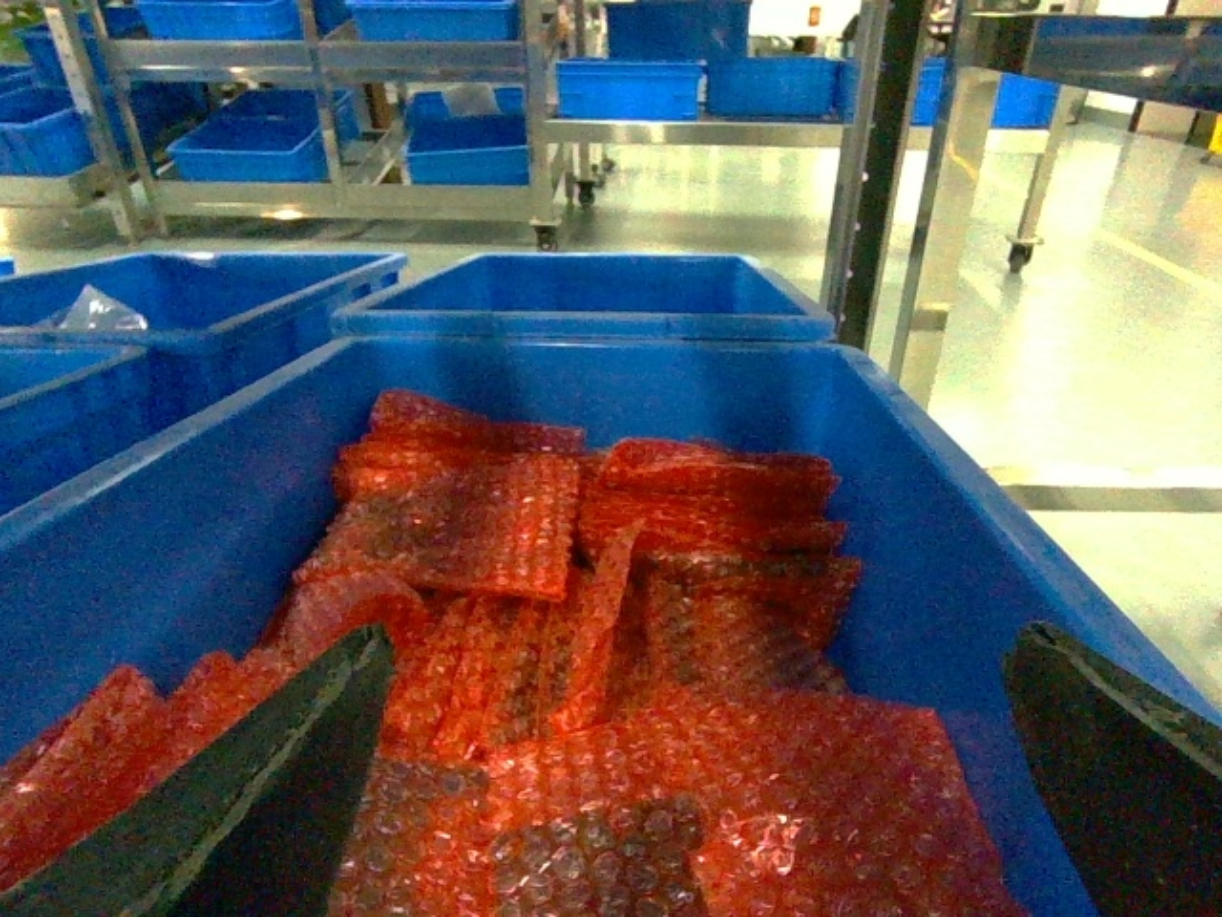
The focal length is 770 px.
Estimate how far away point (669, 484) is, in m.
0.438
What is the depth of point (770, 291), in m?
0.730
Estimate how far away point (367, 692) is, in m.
0.090
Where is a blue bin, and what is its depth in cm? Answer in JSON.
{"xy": [711, 297], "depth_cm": 95.5}
